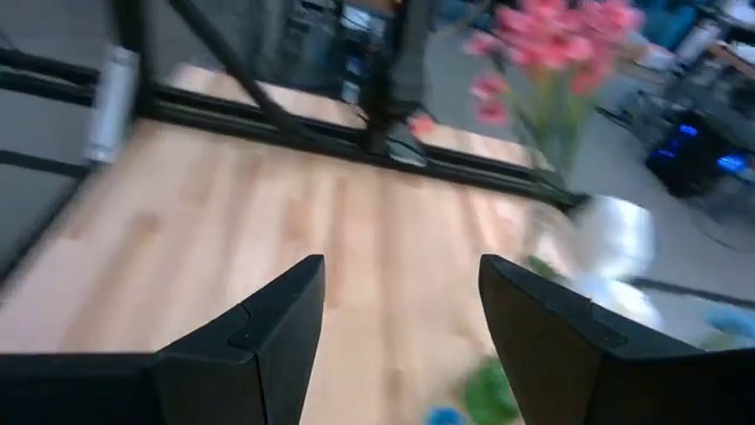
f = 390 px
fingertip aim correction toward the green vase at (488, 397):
100 millimetres to the right, then 248 millimetres down.
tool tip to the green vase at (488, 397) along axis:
189 millimetres.
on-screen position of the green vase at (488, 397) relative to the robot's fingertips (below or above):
Below.
